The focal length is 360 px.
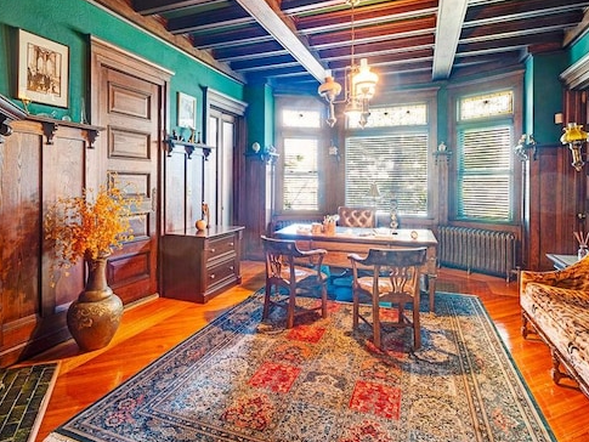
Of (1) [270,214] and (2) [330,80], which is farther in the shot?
(1) [270,214]

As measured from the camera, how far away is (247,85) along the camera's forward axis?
20.0ft

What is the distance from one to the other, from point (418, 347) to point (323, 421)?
126 centimetres

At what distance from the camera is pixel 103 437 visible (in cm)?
189

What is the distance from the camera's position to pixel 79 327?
277 cm

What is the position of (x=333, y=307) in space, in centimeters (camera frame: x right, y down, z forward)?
(41, 94, 401)

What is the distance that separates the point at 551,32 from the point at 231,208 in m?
5.01

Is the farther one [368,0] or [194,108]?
[194,108]

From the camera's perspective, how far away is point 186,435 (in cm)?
194

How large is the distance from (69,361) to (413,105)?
5.94m

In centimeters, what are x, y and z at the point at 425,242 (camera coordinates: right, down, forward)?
(135, 21, 387)

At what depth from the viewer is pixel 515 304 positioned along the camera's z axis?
4.29m

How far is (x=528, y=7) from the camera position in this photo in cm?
381

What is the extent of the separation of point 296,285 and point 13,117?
2539 millimetres

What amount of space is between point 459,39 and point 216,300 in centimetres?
439

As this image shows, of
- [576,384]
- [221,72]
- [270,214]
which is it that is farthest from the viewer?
[270,214]

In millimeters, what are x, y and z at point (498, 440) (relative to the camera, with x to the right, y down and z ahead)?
(1059, 1142, 2007)

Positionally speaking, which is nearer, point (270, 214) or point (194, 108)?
point (194, 108)

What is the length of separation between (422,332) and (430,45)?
350cm

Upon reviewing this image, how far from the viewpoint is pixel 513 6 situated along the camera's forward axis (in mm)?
3844

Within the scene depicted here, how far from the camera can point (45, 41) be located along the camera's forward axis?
108 inches

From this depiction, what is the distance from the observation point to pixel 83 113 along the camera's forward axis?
3130mm

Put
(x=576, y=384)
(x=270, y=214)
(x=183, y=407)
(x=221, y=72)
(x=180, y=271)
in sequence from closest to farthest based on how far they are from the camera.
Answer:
(x=183, y=407)
(x=576, y=384)
(x=180, y=271)
(x=221, y=72)
(x=270, y=214)
